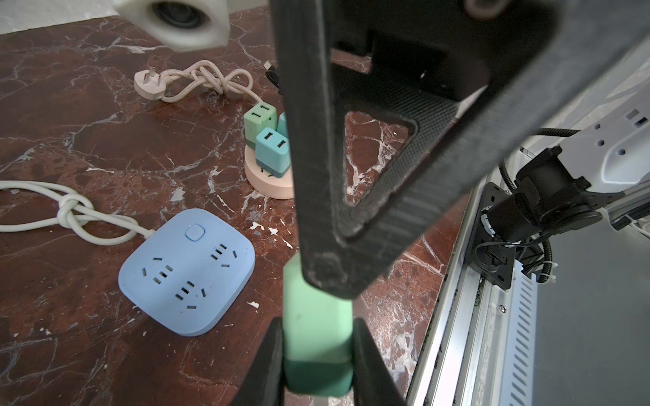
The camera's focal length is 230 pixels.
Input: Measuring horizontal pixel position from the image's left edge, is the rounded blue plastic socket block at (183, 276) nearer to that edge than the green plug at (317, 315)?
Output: yes
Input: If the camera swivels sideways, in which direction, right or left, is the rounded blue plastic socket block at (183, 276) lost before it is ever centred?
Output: right
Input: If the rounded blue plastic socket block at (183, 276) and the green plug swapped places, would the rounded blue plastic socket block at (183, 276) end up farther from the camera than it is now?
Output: no
